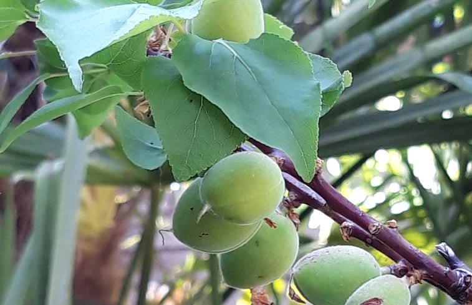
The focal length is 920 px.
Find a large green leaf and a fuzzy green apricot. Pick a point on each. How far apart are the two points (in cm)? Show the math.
Large green leaf: at (259, 90), depth ~ 33.2 cm
Fuzzy green apricot: at (206, 225), depth ~ 35.3 cm
Offset in the image plane ~ 5.4 cm
Depth offset = 35.3 - 33.2 = 2.1 cm
Straight-line distance = sqrt(offset in the image plane**2 + depth offset**2) = sqrt(5.4**2 + 2.1**2) = 5.8 cm
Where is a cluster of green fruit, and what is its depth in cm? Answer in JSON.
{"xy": [239, 220], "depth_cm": 33.8}
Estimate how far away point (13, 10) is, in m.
0.381
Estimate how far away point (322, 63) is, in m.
0.373
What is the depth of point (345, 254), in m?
0.361
